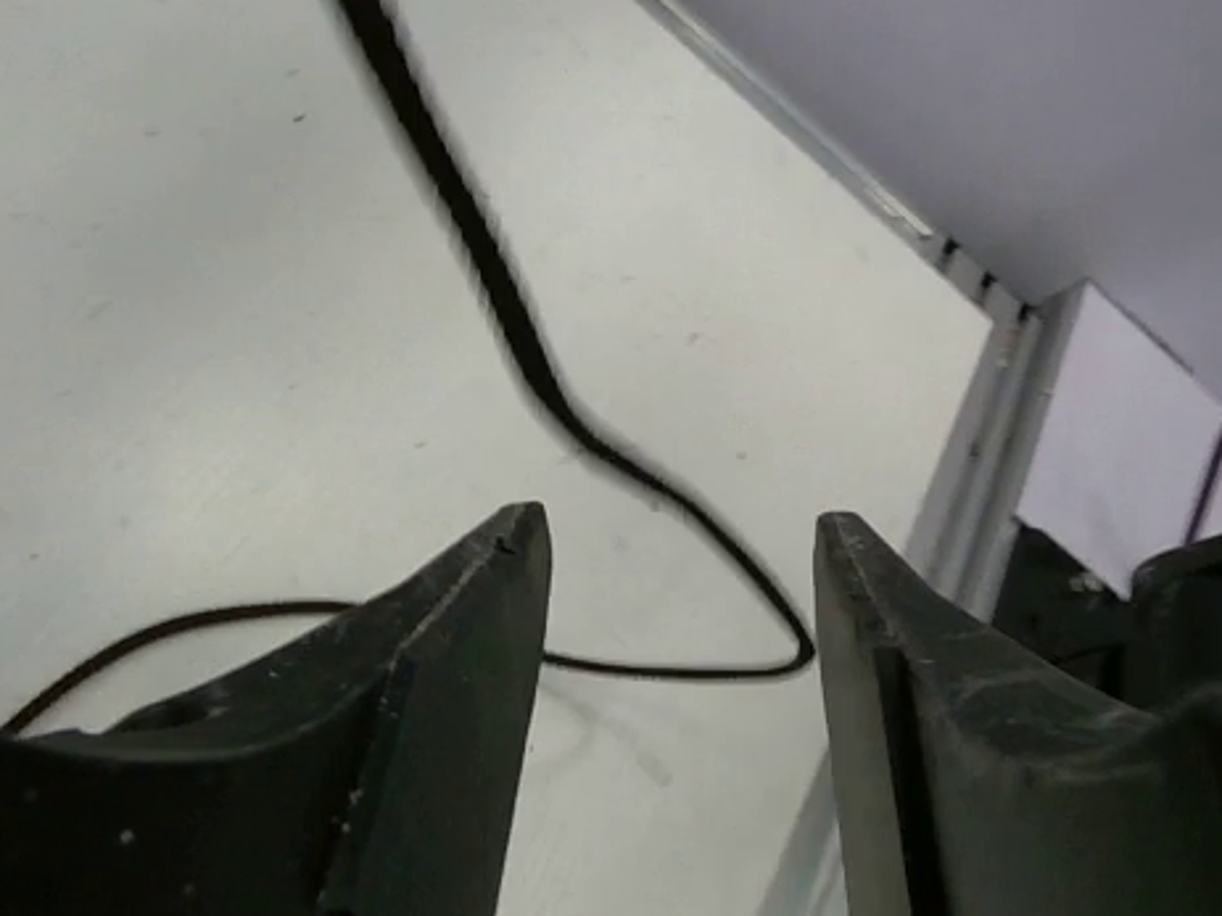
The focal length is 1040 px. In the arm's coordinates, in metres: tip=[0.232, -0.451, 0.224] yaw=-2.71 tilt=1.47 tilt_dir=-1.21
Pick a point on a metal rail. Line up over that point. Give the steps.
Metal rail: at (988, 447)
Going straight down, the gripper lands at: (326, 793)
Offset right in the image ~ 0.291 m
Offset up in the image ~ 0.205 m
Image right, in the arm's axes = (cos(yaw), sin(yaw)) = (cos(-2.71), sin(-2.71)) = (-0.908, -0.418)
Image up, in the arm's axes = (-sin(yaw), cos(yaw)) = (0.418, -0.908)
Move = offset right * image right + offset up * image up = 0.291 * (-0.908, -0.418) + 0.205 * (0.418, -0.908) = (-0.179, -0.308) m
Target = tip + move = (0.232, -0.451) + (-0.179, -0.308) = (0.053, -0.759) m
Distance to move = sqrt((-0.179)**2 + (-0.308)**2) = 0.356 m
Lined up already (within 0.02 m)? 0.356 >= 0.02, so no
